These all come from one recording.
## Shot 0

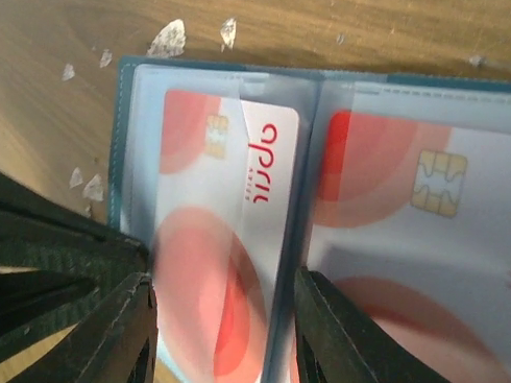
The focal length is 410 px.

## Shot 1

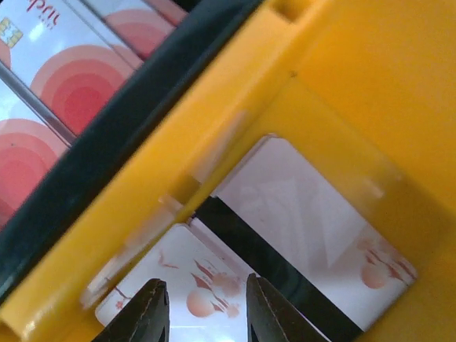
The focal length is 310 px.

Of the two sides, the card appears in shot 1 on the left.
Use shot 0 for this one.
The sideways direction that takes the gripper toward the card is right.
